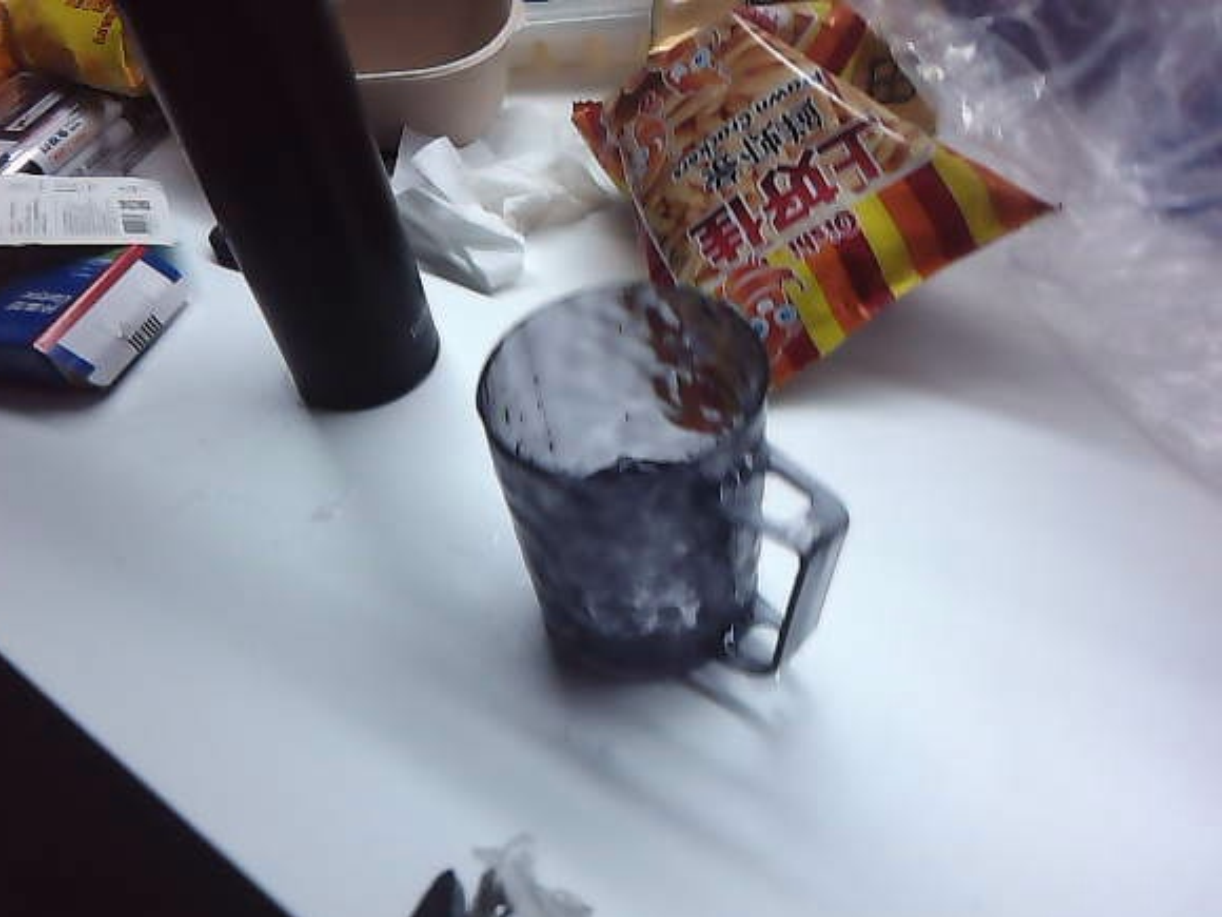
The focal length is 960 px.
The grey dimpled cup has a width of 7 centimetres.
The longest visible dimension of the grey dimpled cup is 12 centimetres.
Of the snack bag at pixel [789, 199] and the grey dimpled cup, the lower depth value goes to the grey dimpled cup.
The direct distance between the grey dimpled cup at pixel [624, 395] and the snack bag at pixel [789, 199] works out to 12 centimetres.
